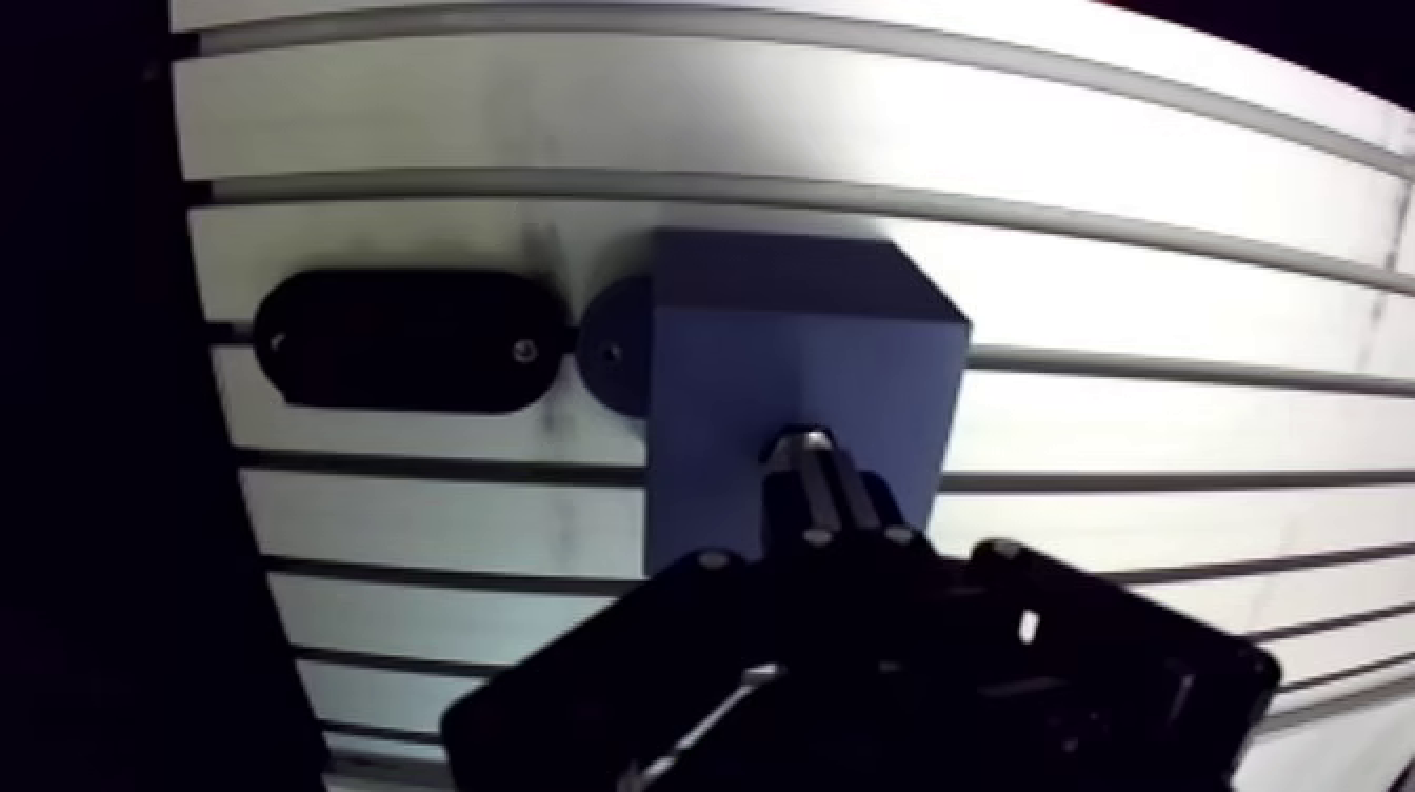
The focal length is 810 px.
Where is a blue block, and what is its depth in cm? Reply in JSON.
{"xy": [807, 329], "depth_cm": 17.9}
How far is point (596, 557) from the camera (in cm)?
29.2
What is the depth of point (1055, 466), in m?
0.280
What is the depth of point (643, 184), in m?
0.238
